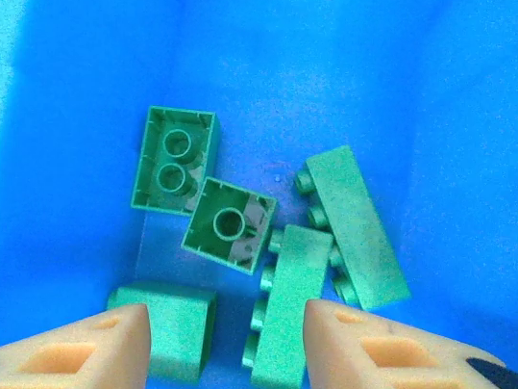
In the camera's view, should the gripper head right or left to get from the green brick seen at x=370, y=279 to the green lego seen at x=180, y=137?
[A] left
[B] right
A

If the green brick seen at x=370, y=279's image x-coordinate (increasing rightward) were mistakenly reported using the green lego seen at x=180, y=137's, would the value be too large or too small?
[A] too small
[B] too large
A

Plotting raw top-origin pixel (x, y) centers on a standard y-up chart, which point sits nearer the chart's top, the green lego seen at x=180, y=137 or the green brick seen at x=370, y=279?
[A] the green lego
[B] the green brick
B

